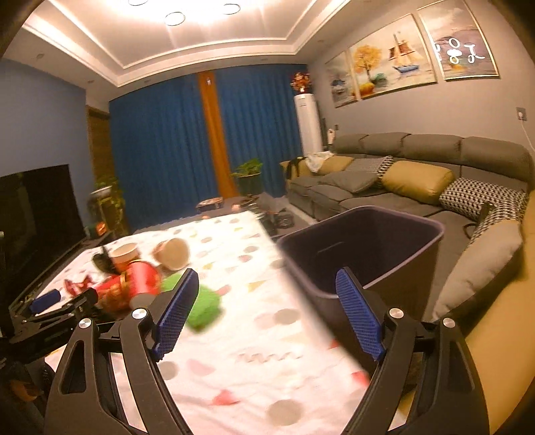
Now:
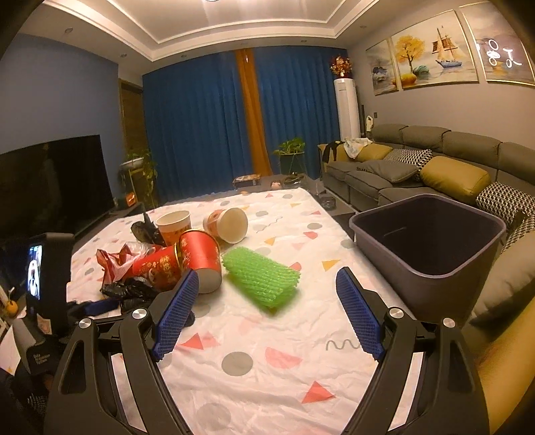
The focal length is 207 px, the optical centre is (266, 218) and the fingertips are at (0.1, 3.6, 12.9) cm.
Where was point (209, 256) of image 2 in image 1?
[148, 283]
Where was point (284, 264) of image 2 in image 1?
[213, 287]
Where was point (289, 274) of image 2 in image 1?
[213, 296]
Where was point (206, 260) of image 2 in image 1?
[146, 286]
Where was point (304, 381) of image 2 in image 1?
[215, 387]
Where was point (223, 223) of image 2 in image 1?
[167, 253]
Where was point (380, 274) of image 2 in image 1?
[302, 292]
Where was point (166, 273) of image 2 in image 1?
[116, 298]
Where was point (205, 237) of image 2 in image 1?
[146, 266]
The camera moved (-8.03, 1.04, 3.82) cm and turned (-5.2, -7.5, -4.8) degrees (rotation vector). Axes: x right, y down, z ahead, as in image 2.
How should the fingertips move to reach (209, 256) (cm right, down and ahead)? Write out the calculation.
Match in image 1: (148, 283)
Lens distortion: too large to triangulate
Depth by eye ≈ 27.5 cm
Right of the camera ≈ -7.9 cm
Down from the camera ≈ 5.3 cm
From the fingertips = (right, down, depth) − fingertips = (-7.9, 5.3, 27.5) − (0.1, 3.6, 12.9) = (-8.0, 1.7, 14.6) cm
Would closing now pinch that exact spot? no
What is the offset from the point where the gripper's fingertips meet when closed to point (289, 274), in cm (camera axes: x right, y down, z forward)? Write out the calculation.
Match in image 1: (213, 296)
Lens distortion: too large to triangulate
Depth by eye ≈ 25.9 cm
Right of the camera ≈ 3.0 cm
Down from the camera ≈ 7.2 cm
From the fingertips = (right, down, depth) − fingertips = (3.0, 7.2, 25.9) − (0.1, 3.6, 12.9) = (2.9, 3.6, 13.0) cm
Would closing now pinch that exact spot? no
